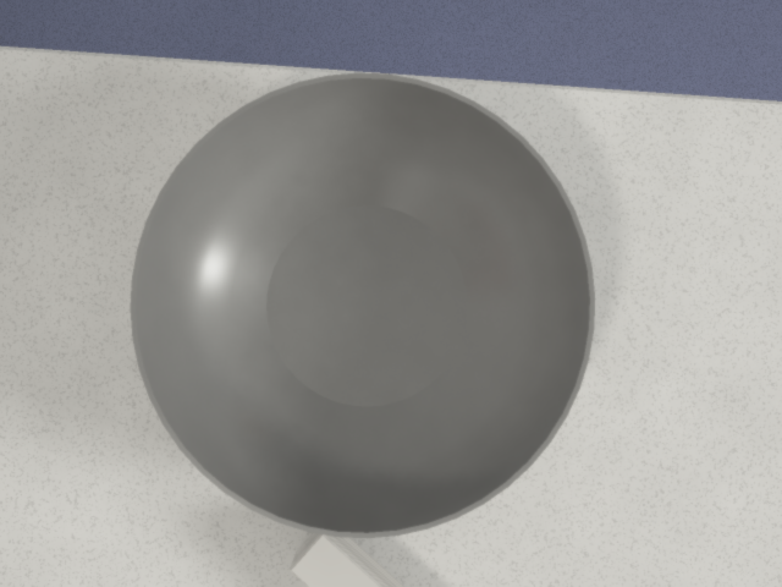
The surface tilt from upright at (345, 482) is 45°.
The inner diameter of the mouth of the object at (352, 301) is 6.6 in.
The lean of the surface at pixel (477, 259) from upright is 62°.
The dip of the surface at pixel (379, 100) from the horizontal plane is 69°.
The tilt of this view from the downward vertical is 2°.
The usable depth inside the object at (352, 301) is 2.0 in.
